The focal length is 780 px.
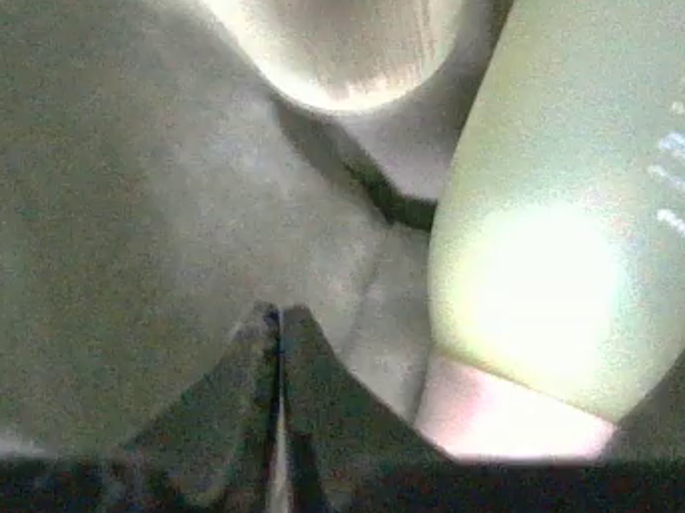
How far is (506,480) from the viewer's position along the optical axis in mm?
34

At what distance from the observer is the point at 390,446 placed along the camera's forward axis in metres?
0.083

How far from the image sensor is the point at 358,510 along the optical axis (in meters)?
0.038

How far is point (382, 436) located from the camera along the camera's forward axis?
85mm

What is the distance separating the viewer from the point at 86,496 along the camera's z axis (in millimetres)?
33
